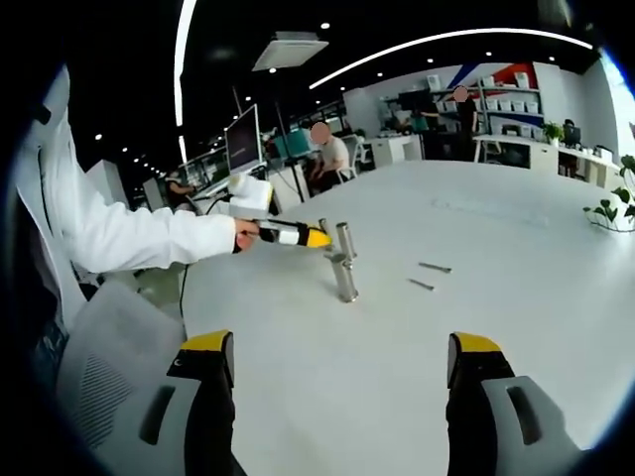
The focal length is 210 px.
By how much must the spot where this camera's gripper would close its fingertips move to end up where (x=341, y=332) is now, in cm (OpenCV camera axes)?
(1.0, 4.1, 10.2)

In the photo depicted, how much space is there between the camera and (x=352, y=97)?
452.3cm

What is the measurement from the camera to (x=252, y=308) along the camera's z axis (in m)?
0.301

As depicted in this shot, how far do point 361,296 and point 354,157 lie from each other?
9.746ft

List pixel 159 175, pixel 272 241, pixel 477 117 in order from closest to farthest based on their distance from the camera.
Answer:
pixel 272 241 < pixel 477 117 < pixel 159 175

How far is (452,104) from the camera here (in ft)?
11.587

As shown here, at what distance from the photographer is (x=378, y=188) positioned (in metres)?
0.680

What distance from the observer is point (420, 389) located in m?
0.143

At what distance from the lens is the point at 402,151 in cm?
339.6

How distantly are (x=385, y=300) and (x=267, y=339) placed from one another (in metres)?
0.159

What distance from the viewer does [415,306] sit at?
9.12 inches

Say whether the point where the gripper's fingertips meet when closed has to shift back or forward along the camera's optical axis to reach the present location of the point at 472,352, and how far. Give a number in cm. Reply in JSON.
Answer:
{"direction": "back", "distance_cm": 5.0}

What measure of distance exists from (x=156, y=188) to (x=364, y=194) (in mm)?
5220

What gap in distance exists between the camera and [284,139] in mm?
1786

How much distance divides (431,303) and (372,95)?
5.718 m

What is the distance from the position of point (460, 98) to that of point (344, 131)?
3.123 meters

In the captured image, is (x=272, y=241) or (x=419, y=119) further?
(x=419, y=119)

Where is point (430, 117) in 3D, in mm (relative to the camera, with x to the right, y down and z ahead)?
(1935, -2430, 3225)

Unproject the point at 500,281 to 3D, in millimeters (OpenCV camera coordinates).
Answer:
(229, 51, 212)

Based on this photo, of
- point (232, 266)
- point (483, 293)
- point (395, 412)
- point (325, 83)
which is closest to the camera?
point (395, 412)

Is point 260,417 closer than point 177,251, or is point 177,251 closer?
point 260,417

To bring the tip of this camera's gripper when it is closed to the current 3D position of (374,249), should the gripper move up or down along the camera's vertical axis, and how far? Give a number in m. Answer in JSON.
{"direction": "up", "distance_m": 0.051}

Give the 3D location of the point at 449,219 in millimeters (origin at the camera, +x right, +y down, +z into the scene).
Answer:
(249, -49, 388)

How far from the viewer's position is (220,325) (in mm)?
278

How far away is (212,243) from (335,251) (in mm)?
217

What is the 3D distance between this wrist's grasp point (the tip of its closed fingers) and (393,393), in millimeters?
92

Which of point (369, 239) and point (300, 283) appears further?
point (369, 239)
